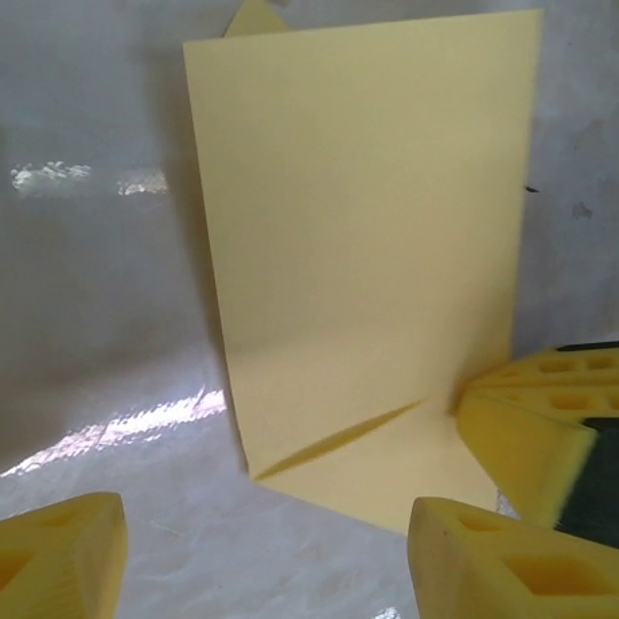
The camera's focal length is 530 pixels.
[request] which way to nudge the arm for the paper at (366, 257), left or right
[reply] right
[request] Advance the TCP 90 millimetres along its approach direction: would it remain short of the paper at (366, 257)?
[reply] no
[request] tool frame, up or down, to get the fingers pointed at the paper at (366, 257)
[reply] up
